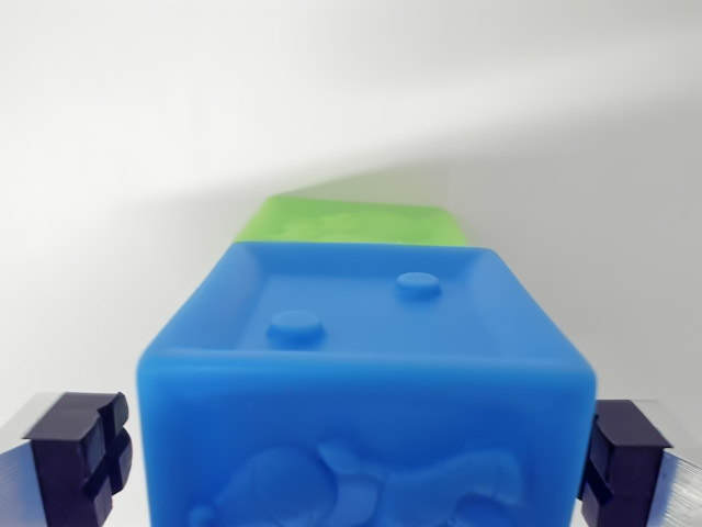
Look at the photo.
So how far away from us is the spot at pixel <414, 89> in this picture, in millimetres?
152 millimetres.
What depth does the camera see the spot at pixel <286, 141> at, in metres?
0.156 metres.
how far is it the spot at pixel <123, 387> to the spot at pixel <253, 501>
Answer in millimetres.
122 millimetres.
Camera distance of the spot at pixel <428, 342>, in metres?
0.077 metres.
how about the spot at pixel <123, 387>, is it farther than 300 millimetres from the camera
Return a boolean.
False
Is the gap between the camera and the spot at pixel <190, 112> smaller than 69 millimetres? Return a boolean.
False
